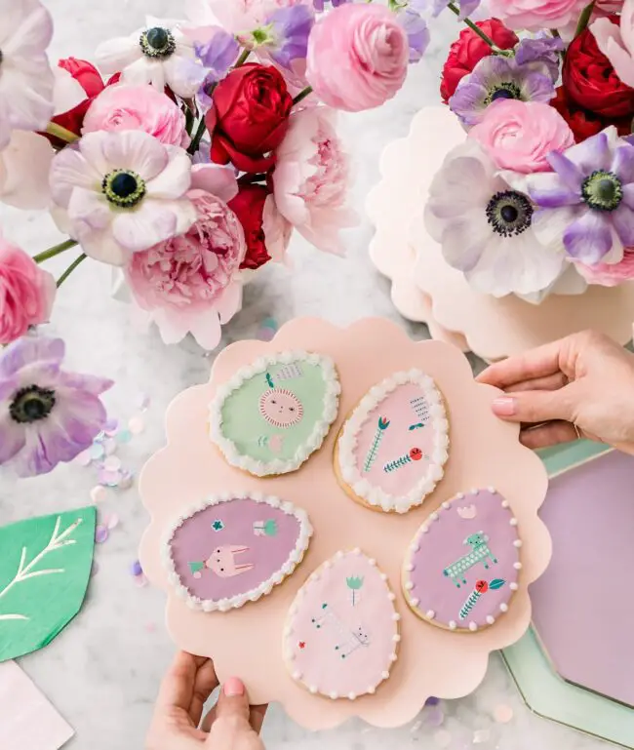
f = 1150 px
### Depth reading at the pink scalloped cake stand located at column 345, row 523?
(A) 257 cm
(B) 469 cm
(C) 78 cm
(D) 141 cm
C

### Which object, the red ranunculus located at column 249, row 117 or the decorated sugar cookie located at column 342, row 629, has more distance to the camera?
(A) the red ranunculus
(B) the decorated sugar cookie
B

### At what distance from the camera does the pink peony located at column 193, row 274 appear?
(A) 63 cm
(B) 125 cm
A

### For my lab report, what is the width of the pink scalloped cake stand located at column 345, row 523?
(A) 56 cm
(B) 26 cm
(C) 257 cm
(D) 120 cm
B

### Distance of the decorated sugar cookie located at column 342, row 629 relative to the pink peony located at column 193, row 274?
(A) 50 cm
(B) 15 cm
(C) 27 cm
C

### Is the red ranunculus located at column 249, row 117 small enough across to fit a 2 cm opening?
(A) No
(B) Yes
A

